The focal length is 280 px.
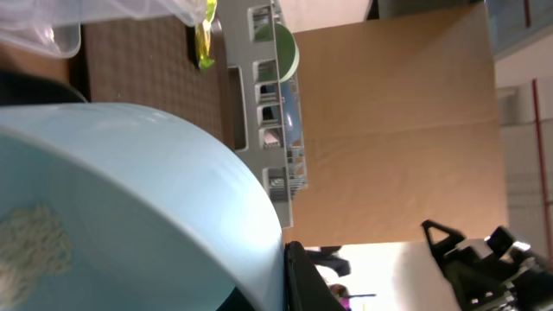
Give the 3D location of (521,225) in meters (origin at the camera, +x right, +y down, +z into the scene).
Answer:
(2.502, 0.716, 2.859)

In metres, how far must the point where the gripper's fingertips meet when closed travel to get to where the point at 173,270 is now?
0.055

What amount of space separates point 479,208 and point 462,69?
49.4 centimetres

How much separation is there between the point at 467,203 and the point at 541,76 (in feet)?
7.476

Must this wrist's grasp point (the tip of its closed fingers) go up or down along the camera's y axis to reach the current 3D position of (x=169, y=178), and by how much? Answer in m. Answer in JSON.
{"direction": "up", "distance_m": 0.028}

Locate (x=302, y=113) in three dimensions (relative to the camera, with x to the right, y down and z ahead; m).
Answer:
(0.092, -0.158, 1.061)

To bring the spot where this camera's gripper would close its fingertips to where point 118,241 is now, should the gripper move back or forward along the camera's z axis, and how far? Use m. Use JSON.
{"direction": "forward", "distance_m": 0.024}

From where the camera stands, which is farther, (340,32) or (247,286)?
(340,32)

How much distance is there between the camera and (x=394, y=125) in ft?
3.331

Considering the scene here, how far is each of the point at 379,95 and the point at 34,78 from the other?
1.026 metres

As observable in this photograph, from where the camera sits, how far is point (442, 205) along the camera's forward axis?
39.39 inches

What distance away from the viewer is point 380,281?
288.1 centimetres

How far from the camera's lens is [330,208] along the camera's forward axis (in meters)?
1.058

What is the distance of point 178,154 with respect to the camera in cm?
7.4

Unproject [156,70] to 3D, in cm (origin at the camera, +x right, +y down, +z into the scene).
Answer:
(-12.8, -8.9, 29.3)

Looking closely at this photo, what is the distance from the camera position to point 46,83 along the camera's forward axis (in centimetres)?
13.5

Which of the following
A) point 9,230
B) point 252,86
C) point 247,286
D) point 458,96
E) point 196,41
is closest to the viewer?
point 247,286

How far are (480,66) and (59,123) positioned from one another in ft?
3.994

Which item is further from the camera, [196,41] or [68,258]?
[196,41]

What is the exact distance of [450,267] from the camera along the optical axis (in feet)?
1.356

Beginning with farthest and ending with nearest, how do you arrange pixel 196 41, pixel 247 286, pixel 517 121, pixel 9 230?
pixel 517 121, pixel 196 41, pixel 9 230, pixel 247 286

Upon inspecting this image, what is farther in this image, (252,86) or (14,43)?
(252,86)

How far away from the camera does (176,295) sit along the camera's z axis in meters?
0.125

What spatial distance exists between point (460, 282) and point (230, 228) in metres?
0.467

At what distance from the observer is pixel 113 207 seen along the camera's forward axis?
114 mm

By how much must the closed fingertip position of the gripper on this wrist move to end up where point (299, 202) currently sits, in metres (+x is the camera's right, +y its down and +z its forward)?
(0.081, 0.146, 0.979)

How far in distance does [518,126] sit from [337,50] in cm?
285.5
